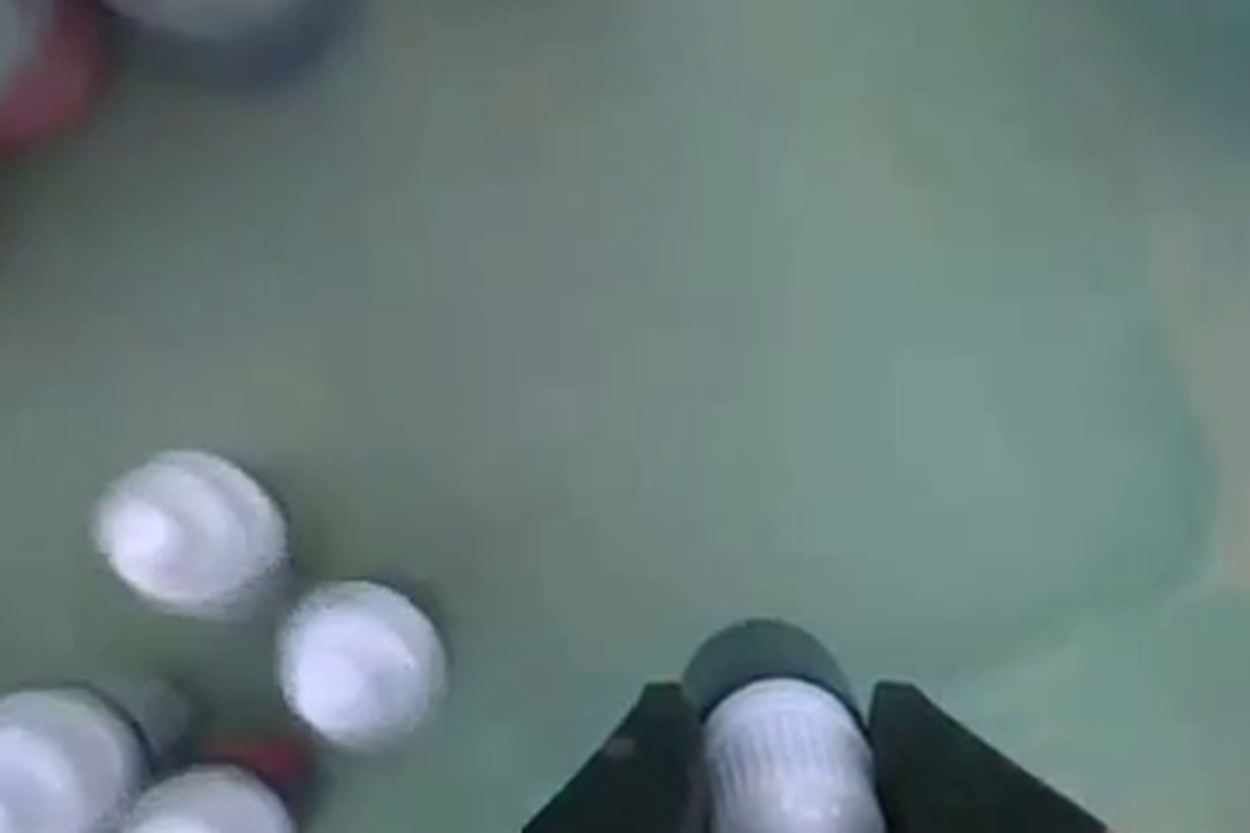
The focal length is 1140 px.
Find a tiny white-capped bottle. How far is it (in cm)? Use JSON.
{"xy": [358, 642], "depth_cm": 13.7}
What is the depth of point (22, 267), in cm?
15.9
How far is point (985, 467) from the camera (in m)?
0.182
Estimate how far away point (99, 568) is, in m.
0.162
